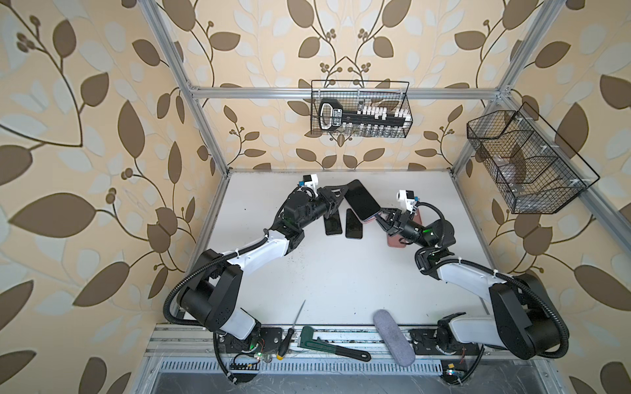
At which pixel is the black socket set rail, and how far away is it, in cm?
(332, 114), 84.2 cm
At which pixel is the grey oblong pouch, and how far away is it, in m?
(390, 333), 0.734 m
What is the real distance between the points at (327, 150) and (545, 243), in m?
0.87
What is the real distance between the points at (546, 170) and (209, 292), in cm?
94.6
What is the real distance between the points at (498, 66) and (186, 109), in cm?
118.4
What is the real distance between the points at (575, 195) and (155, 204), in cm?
120.3
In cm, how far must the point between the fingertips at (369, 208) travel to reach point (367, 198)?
3.3
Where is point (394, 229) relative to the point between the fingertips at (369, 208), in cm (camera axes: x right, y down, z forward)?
5.9, 5.5, -5.1
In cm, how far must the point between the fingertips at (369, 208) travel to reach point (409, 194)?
12.8
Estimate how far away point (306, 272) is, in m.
0.90
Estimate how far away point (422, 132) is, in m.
1.09
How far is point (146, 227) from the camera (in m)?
0.74
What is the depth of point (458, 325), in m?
0.64
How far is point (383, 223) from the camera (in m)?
0.70
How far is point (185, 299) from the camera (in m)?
0.46
